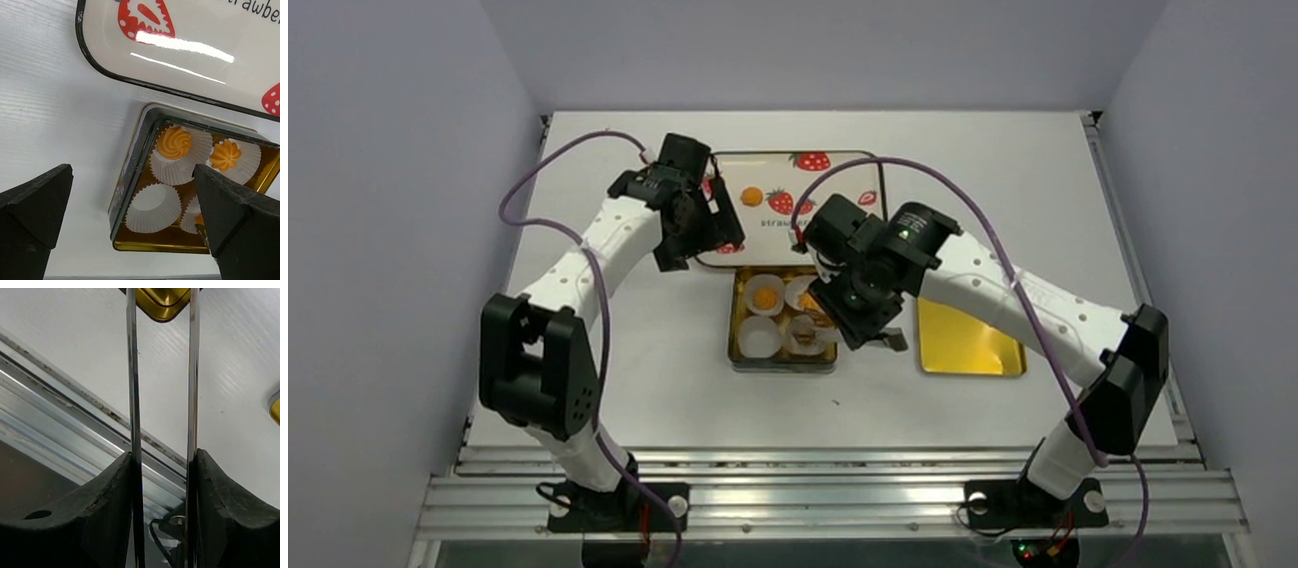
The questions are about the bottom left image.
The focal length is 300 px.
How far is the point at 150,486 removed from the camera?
0.405m

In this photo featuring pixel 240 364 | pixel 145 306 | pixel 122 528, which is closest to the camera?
pixel 122 528

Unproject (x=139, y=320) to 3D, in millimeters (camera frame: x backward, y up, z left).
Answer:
(-274, 99, 1)

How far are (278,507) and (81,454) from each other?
27.6cm

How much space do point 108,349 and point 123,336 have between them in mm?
22

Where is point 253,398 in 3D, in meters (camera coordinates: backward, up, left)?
(-0.306, 0.031, -0.121)

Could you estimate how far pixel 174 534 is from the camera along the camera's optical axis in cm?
45.8

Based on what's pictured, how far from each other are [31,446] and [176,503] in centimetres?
20.5

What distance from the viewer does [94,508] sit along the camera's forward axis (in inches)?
3.17

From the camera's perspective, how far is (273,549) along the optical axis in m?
0.034

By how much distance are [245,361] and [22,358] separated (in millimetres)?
227

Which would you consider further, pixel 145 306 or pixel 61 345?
pixel 61 345

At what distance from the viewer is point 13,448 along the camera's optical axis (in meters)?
0.394

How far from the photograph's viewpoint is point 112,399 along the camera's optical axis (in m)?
0.332

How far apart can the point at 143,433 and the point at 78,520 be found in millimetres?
291

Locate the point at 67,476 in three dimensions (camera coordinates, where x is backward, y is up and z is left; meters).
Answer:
(-0.411, -0.064, 0.094)

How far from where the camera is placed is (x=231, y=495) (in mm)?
86

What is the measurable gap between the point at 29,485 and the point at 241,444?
0.289 m

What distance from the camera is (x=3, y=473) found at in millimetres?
423

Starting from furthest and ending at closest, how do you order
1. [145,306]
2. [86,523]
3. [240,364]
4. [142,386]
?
[142,386]
[240,364]
[145,306]
[86,523]

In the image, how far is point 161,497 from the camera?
417mm

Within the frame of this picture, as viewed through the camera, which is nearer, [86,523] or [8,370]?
[86,523]

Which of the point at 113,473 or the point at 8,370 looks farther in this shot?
the point at 8,370
